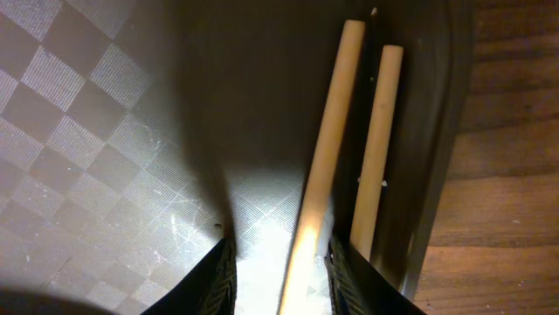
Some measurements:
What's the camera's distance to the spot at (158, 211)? ~3.5 inches
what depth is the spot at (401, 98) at ~2.9 inches
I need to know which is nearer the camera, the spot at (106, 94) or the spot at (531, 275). the spot at (106, 94)
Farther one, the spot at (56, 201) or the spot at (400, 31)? the spot at (56, 201)
